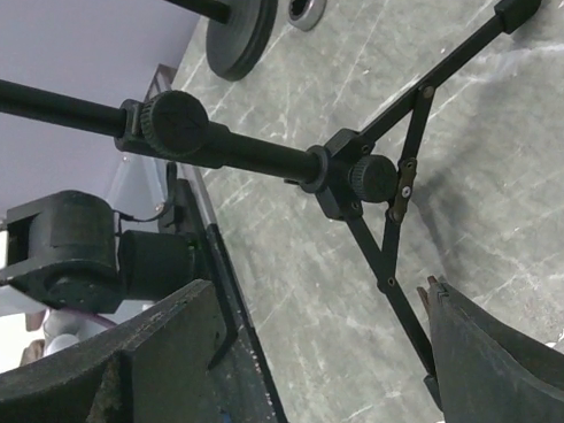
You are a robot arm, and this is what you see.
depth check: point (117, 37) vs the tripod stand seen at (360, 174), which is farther point (117, 37)
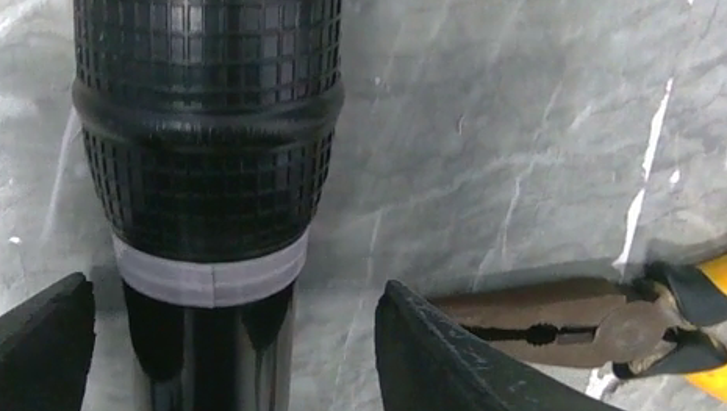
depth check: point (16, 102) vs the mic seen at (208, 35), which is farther point (16, 102)
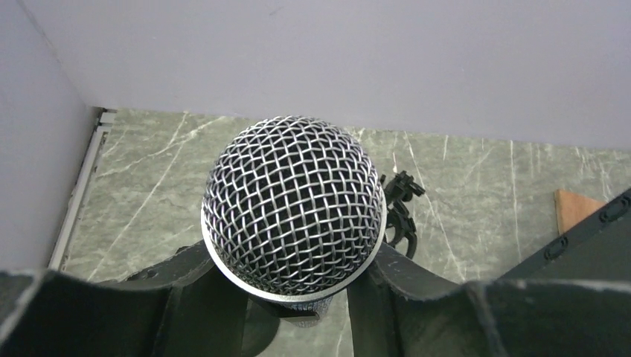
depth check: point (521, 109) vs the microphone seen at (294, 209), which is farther point (521, 109)
